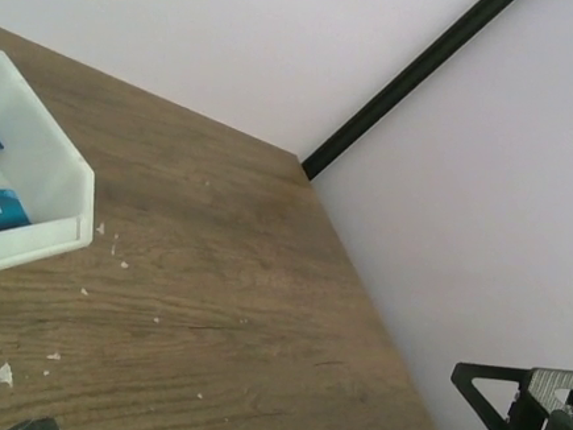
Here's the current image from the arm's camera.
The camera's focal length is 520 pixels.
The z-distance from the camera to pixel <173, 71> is 78.4 cm.
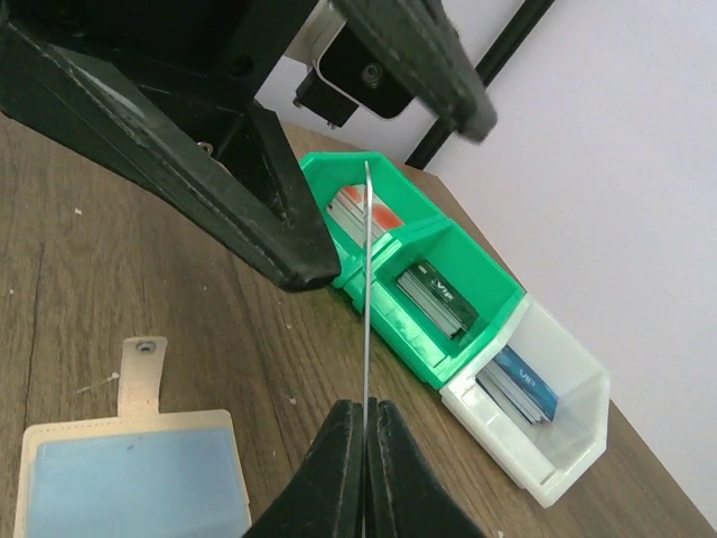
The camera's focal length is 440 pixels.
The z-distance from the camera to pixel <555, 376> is 48.0 cm.
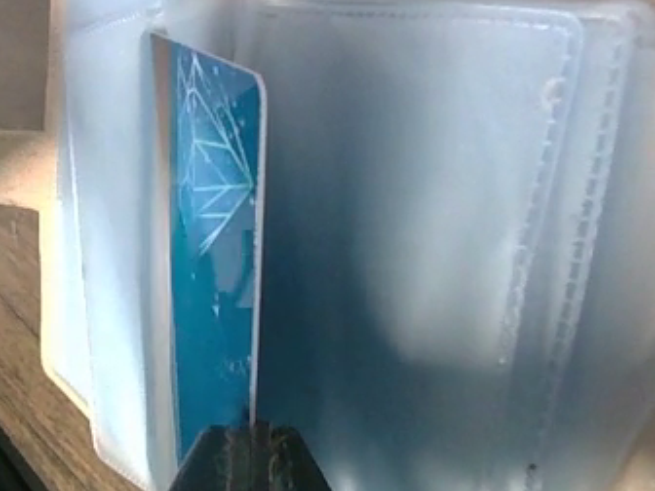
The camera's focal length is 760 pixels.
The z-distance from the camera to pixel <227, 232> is 9.9 cm.
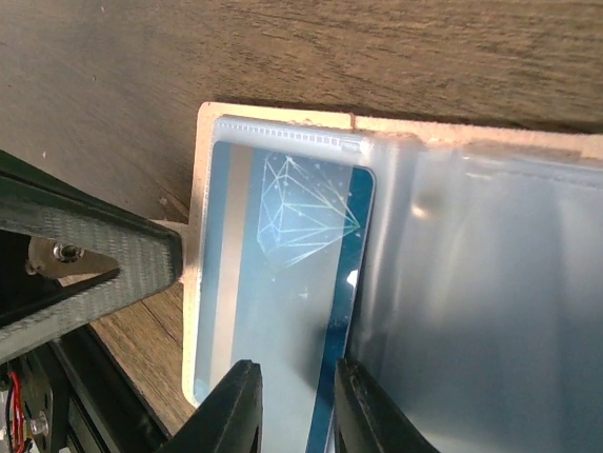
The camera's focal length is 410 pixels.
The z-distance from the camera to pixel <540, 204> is 7.0 cm.
